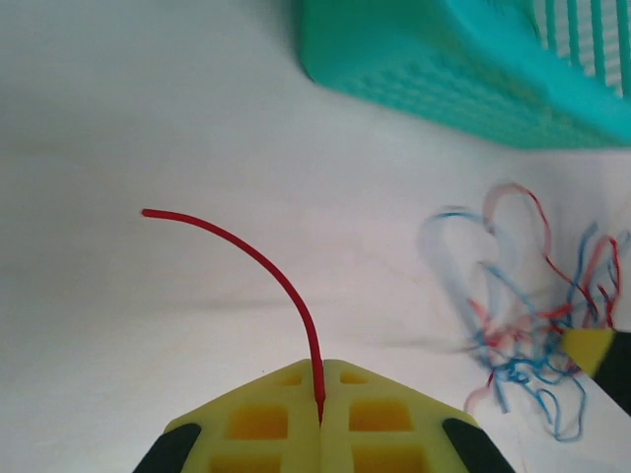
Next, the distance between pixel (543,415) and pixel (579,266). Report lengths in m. 0.131 m
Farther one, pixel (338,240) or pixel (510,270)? pixel (510,270)
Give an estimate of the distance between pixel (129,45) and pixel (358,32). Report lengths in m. 0.088 m
